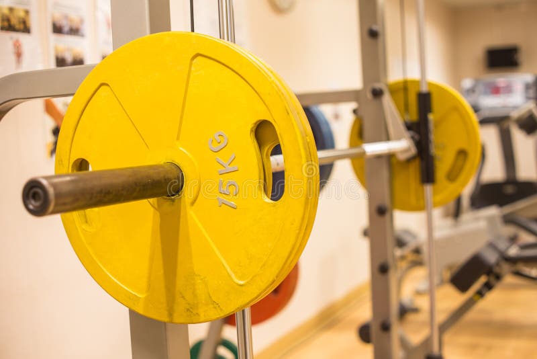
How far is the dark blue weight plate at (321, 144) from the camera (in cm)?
201.2
